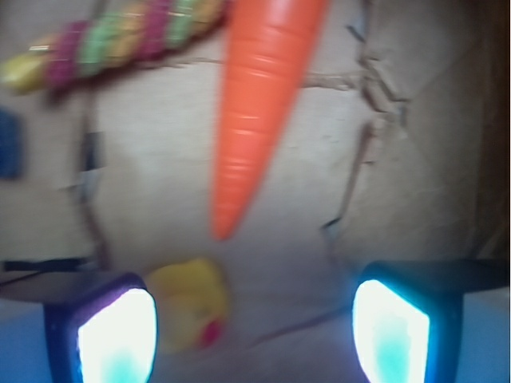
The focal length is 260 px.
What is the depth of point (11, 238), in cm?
9.9
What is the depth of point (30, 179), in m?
0.097
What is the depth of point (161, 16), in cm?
8.4
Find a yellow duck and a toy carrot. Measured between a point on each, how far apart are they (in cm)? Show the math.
Yellow duck: at (188, 303), depth ≈ 8.8 cm
Toy carrot: at (259, 104), depth ≈ 8.0 cm
Gap across the image ≈ 6.9 cm
Depth gap = 8.8 - 8.0 = 0.8 cm
Straight-line distance = √(gap across the image² + depth gap²) = √(6.9² + 0.8²) = 6.9 cm
